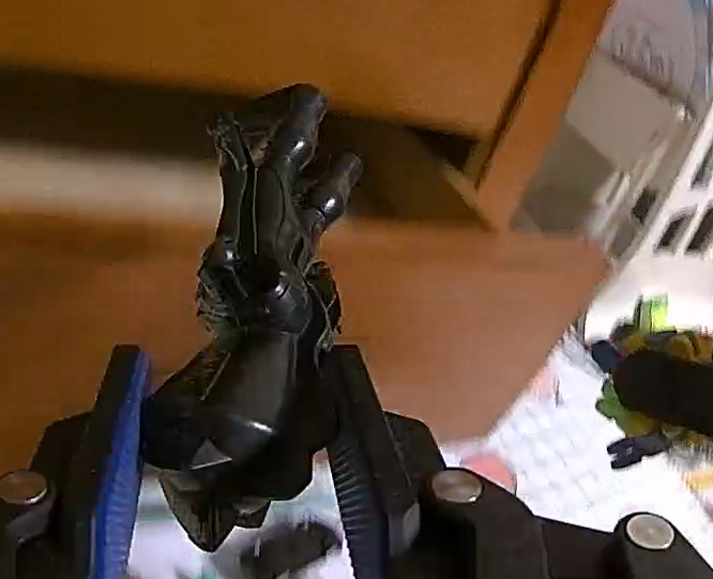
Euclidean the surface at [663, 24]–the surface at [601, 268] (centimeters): 56
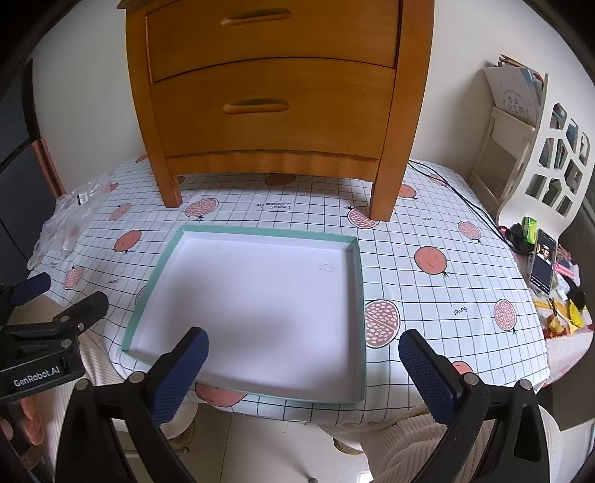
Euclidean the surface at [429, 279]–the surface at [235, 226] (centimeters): 33
